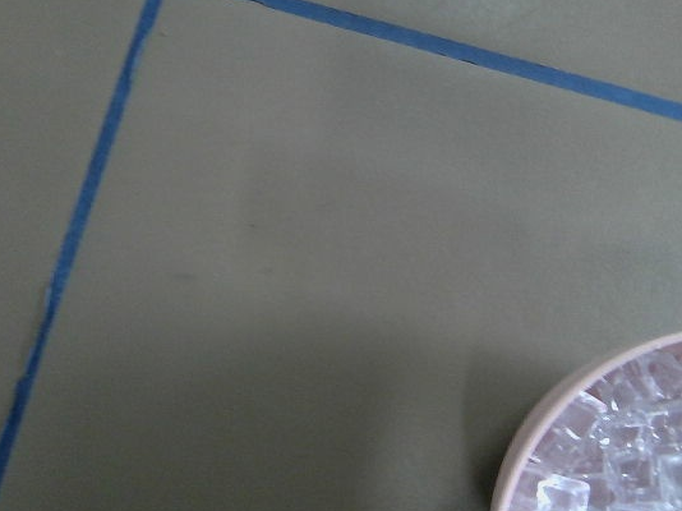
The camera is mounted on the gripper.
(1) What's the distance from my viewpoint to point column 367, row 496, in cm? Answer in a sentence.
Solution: Point column 367, row 496 appears at a camera distance of 34.0 cm.
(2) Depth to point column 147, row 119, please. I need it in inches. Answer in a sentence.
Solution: Seen from the camera, point column 147, row 119 lies at a depth of 13.9 in.
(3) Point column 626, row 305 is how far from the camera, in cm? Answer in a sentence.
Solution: The z-distance from the camera to point column 626, row 305 is 33.6 cm.
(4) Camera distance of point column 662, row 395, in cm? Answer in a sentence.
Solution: In camera coordinates, point column 662, row 395 has a depth of 28.1 cm.
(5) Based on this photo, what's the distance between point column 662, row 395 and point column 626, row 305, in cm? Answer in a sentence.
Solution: The direct distance between point column 662, row 395 and point column 626, row 305 works out to 6.8 cm.
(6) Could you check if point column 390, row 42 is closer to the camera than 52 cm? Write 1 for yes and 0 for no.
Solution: 1
